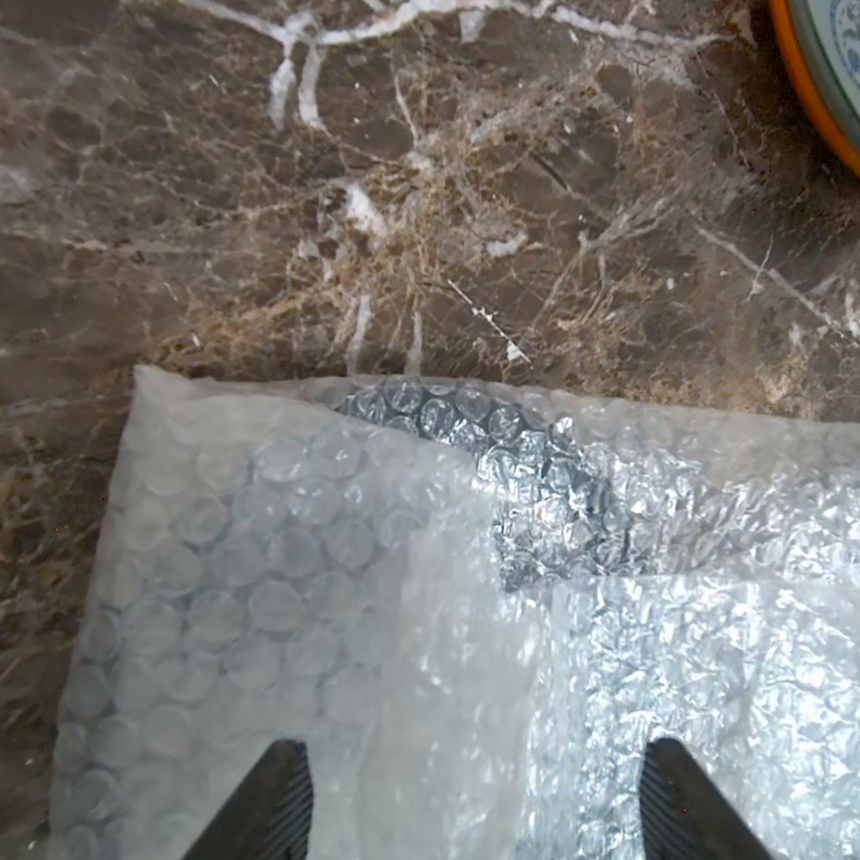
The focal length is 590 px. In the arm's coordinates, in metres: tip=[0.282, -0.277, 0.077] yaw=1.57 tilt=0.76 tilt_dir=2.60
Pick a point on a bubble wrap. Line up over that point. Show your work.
Bubble wrap: pixel (470, 584)
Where the gripper would land: (362, 685)
Offset right in the image ≈ 0.012 m
Offset up in the image ≈ 0.026 m
Image right, in the arm's axes = (cos(yaw), sin(yaw)) = (cos(1.57), sin(1.57)) = (0.001, 1.000)
Image up, in the arm's axes = (-sin(yaw), cos(yaw)) = (-1.000, 0.001)
Move = offset right × image right + offset up × image up = 0.012 × (0.001, 1.000) + 0.026 × (-1.000, 0.001) = (-0.026, 0.012) m
New position = tip + move = (0.282, -0.277) + (-0.026, 0.012) = (0.256, -0.265) m
Length of the move = √((-0.026)² + 0.012²) = 0.029 m
Already lined up (within 0.02 m)? 0.029 ≥ 0.02, so no
